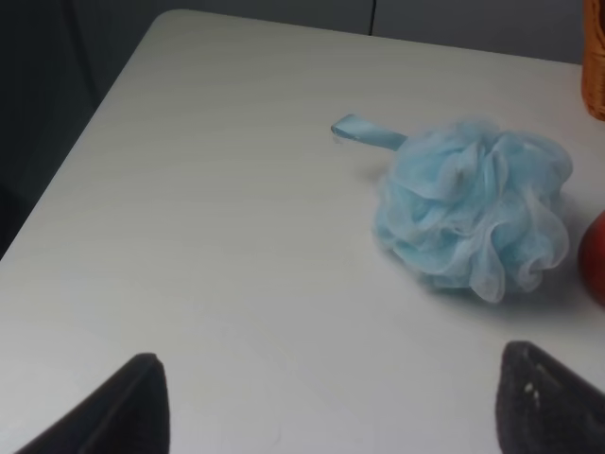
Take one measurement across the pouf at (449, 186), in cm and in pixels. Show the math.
Actual size ≈ 10.7 cm
Edge pixels: (445, 288), (453, 125)
Size in the image = √((453 - 445)² + (288 - 125)²) = 163 px
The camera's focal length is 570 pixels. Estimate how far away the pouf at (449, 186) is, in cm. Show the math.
Distance = focal length · actual size / size in the image = 570 · 10.7 / 163 = 37.4 cm
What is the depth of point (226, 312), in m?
0.375
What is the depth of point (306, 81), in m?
0.588
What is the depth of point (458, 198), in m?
0.348
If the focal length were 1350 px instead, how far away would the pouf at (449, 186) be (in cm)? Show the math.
Distance = focal length · actual size / size in the image = 1350 · 10.7 / 163 = 88.6 cm
